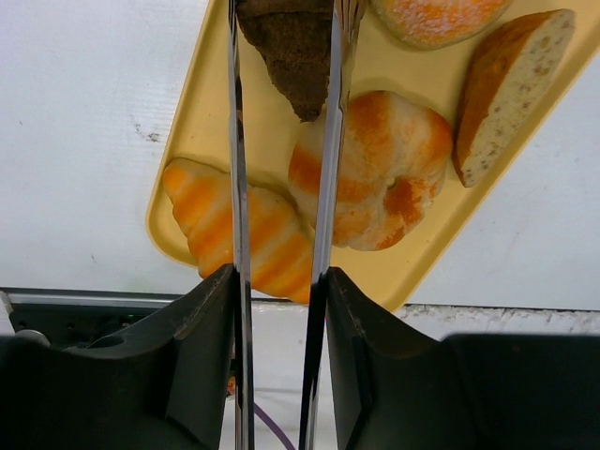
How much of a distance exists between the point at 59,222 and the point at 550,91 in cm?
35.9

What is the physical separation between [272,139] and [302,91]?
0.060 metres

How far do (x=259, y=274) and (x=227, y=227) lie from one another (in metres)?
0.039

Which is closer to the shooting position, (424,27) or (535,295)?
(424,27)

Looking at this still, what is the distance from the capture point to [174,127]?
0.233 m

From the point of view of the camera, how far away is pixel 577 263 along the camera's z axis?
319mm

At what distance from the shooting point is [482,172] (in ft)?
0.815

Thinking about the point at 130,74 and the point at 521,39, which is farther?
the point at 130,74

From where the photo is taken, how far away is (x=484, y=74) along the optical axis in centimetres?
20.6

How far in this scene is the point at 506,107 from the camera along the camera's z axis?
0.694 ft

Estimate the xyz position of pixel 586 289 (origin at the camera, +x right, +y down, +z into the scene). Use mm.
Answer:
(268, 54, 334)

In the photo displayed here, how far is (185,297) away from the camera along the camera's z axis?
4.02 inches

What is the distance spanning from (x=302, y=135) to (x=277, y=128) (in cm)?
2.6

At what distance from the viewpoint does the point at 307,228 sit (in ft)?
0.879

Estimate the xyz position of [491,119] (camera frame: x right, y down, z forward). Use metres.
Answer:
(0.114, -0.065, 0.211)

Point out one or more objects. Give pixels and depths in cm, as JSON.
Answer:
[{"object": "dark brown bread", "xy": [294, 56], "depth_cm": 17.7}, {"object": "yellow tray", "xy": [187, 121], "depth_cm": 23.8}]

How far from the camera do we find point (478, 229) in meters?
0.295

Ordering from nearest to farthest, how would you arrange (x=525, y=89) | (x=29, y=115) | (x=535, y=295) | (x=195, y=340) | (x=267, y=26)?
1. (x=195, y=340)
2. (x=267, y=26)
3. (x=525, y=89)
4. (x=29, y=115)
5. (x=535, y=295)
